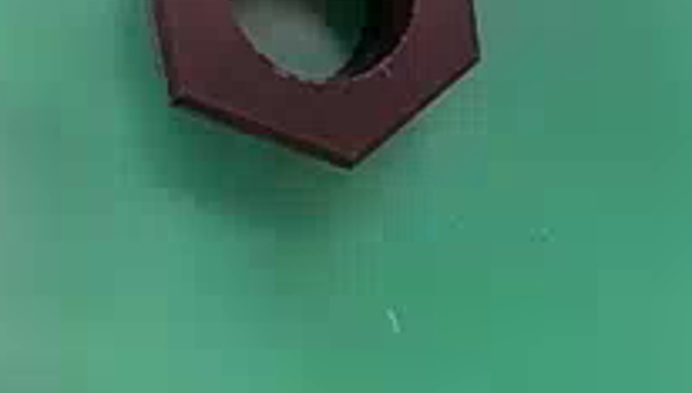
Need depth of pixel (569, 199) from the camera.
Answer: approximately 27.7 cm
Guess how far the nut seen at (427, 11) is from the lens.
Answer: approximately 20.3 cm
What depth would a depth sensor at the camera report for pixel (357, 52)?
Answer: approximately 24.5 cm
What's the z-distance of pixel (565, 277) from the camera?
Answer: approximately 28.0 cm
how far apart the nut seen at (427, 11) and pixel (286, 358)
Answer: approximately 12.8 cm
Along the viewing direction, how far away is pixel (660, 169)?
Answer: approximately 28.6 cm
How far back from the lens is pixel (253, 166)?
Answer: approximately 24.8 cm
